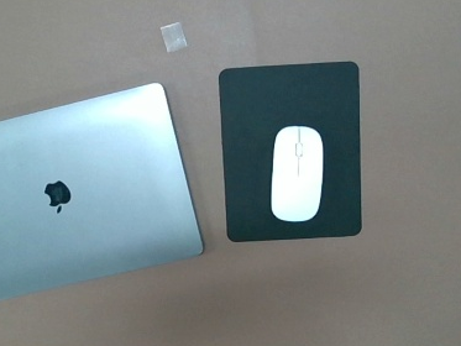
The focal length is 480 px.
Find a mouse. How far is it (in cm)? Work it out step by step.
Position in the image: (296, 174)
Edges: (294, 222), (299, 127)
Apparent span = √((299 − 294)² + (222 − 127)²) = 95 px
Real span ≈ 11.3 cm
Distance from the camera = focal length × real span / apparent span = 480 × 11.3 / 95 = 57.1 cm
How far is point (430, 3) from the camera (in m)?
0.540
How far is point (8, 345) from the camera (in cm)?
61.4
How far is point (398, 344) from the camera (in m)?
0.599
